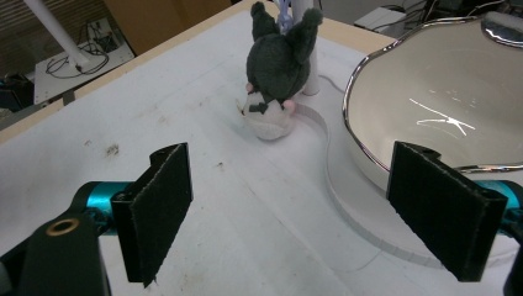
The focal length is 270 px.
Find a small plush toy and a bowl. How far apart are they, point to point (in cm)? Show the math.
Small plush toy: at (278, 64), depth ≈ 23.5 cm
Bowl: at (434, 91), depth ≈ 21.7 cm
Offset in the image plane ≈ 12.9 cm
Depth offset = 23.5 - 21.7 = 1.8 cm
Straight-line distance = √(offset in the image plane² + depth offset²) = √(12.9² + 1.8²) = 13.0 cm
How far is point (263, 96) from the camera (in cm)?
25.9
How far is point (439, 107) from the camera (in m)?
0.219
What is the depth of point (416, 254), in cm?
18.4
